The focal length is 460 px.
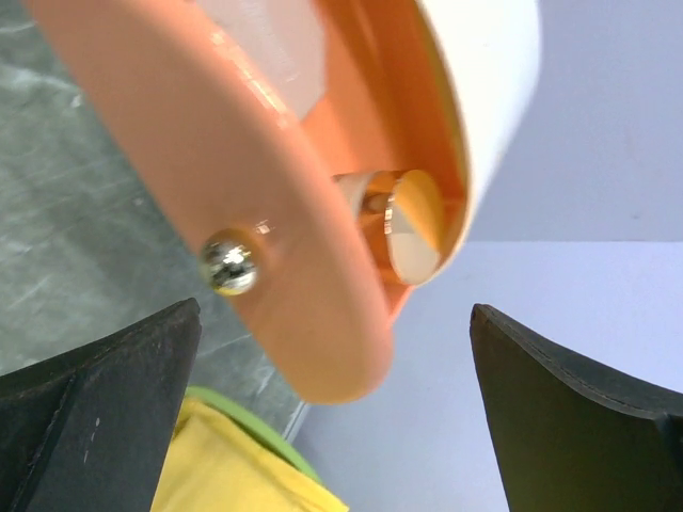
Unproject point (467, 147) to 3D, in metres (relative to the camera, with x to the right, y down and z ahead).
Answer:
(0.056, -0.048, 0.203)

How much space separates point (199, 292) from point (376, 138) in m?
0.22

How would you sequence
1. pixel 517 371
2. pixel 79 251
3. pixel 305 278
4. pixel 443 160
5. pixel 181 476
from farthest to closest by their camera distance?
pixel 79 251 > pixel 181 476 > pixel 443 160 > pixel 305 278 > pixel 517 371

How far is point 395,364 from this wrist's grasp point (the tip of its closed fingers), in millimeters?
418

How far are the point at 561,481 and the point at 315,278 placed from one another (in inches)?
3.10

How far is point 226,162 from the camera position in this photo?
0.12m

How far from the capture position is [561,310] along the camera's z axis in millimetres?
493

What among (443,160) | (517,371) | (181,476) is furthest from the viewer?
(181,476)

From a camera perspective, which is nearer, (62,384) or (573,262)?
(62,384)

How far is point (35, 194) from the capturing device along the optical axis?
0.961 feet

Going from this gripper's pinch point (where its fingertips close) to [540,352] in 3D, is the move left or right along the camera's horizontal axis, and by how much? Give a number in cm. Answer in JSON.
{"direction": "right", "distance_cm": 4.6}

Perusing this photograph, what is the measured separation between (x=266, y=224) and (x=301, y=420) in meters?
0.43

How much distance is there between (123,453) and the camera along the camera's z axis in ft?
0.33

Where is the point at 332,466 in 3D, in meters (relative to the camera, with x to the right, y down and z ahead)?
(-0.010, 0.224, 0.491)

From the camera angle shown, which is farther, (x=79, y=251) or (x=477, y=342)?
(x=79, y=251)

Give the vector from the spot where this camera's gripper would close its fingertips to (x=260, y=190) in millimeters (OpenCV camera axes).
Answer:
(-18, -35, -27)

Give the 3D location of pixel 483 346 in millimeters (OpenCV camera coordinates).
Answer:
(41, 26, 132)

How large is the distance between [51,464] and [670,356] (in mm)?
483

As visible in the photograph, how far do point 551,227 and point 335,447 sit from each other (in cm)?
35.9

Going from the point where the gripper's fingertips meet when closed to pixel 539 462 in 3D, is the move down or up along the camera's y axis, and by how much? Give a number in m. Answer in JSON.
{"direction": "down", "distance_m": 0.024}

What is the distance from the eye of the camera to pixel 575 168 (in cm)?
48.3

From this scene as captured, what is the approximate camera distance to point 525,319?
19.99 inches

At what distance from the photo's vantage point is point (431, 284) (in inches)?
24.01

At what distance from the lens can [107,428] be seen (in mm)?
95

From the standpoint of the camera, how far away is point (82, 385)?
0.09 metres

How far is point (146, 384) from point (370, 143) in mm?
177

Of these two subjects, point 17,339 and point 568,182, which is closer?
point 17,339
